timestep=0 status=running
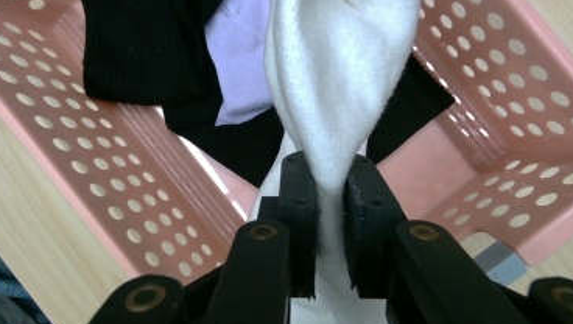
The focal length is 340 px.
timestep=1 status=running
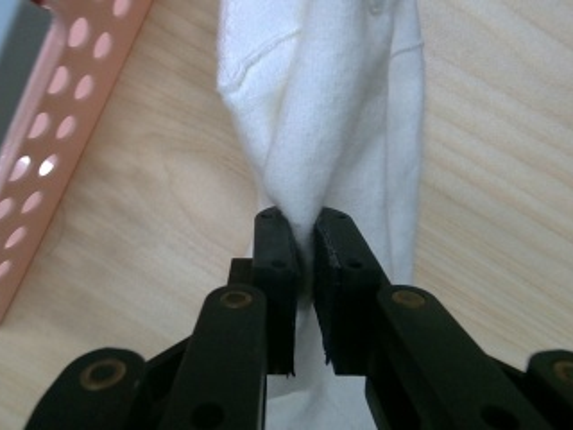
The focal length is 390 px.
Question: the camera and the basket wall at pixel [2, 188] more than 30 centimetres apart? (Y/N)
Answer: N.

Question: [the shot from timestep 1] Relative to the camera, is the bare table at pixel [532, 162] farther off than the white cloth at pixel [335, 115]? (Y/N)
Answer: Y.

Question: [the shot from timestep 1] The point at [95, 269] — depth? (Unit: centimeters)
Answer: Relative to the camera, the point at [95, 269] sits at a depth of 15.9 centimetres.

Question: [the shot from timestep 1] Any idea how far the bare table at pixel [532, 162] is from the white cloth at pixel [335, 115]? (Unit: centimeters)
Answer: As the crow flies, the bare table at pixel [532, 162] to the white cloth at pixel [335, 115] is 9.8 centimetres.

